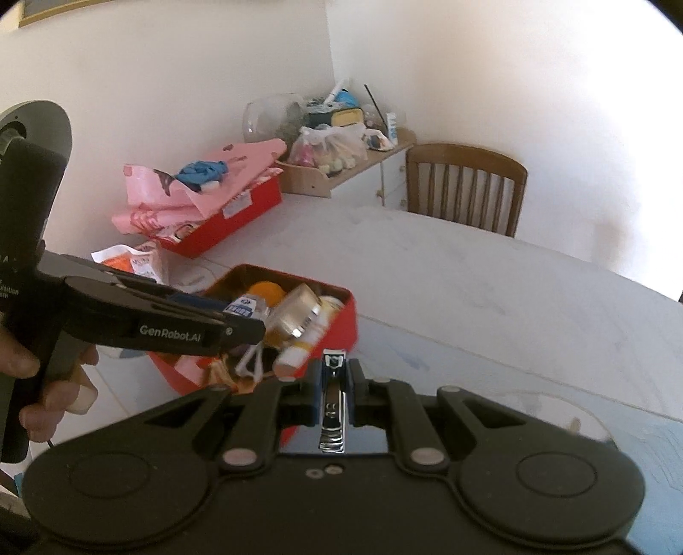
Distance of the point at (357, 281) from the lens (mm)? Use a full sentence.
As far as I can tell, the point at (357, 281) is 469 mm from the camera.
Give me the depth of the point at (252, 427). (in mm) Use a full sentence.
Relative to the camera, the point at (252, 427) sits at a depth of 67 mm.
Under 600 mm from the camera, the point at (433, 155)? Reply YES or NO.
NO
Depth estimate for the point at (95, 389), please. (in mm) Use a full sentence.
Looking through the camera, the point at (95, 389) is about 154 mm away.
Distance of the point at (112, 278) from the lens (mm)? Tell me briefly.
The point at (112, 278) is at a depth of 156 mm.
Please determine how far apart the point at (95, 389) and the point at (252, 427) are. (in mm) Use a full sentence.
The actual distance between the point at (95, 389) and the point at (252, 427) is close to 163 mm.
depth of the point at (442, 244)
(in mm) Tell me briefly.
The scene depth at the point at (442, 244) is 524 mm.
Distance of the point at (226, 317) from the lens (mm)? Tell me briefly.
The depth of the point at (226, 317) is 189 mm.
